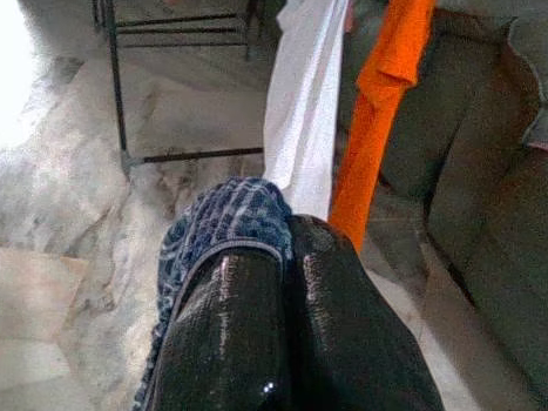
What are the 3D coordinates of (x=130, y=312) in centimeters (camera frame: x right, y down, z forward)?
(-27.8, 20.9, 91.4)

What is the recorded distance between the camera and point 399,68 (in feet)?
2.12

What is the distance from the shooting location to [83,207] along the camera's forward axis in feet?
3.56

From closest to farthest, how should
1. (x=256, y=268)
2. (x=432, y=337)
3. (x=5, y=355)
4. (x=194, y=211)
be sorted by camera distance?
1. (x=256, y=268)
2. (x=194, y=211)
3. (x=5, y=355)
4. (x=432, y=337)

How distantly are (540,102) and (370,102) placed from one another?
29.3cm

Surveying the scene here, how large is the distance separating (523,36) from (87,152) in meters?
1.00

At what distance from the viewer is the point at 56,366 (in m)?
0.82

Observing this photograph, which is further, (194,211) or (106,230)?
(106,230)

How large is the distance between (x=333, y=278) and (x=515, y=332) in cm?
99.1

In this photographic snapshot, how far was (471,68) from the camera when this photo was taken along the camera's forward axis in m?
0.95

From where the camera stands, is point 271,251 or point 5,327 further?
point 5,327

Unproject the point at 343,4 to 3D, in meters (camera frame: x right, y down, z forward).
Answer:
(0.094, -0.274, 0.657)

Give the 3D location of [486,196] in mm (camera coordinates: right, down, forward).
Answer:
(407, -17, 946)

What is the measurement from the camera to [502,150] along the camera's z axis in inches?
35.12

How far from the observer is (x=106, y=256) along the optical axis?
99.6 cm

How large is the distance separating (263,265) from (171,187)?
44.81 inches

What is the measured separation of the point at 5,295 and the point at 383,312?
996mm

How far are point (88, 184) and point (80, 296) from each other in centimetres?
32.4

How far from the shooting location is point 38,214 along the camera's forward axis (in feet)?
3.44

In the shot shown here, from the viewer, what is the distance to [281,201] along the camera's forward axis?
94mm

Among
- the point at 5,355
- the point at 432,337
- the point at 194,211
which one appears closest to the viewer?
the point at 194,211

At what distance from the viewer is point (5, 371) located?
799mm

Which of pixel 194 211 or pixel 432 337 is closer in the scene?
pixel 194 211
